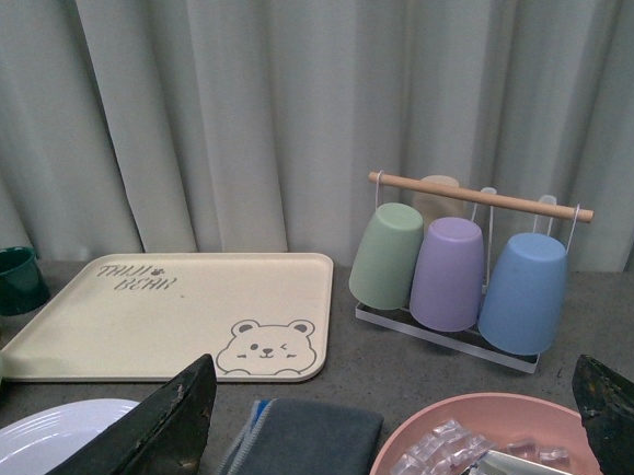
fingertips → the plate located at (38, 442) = 44.5 centimetres.
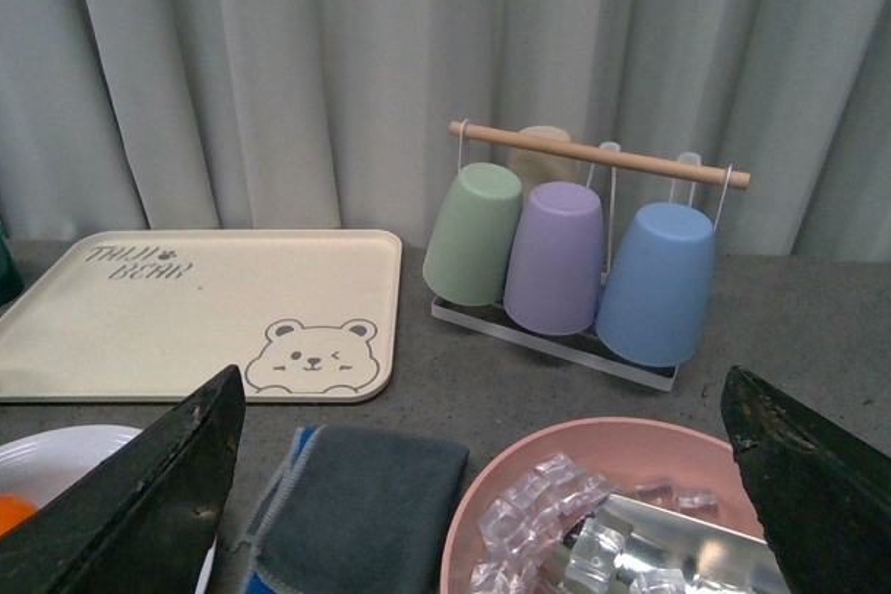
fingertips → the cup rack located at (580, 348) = 43.6 centimetres.
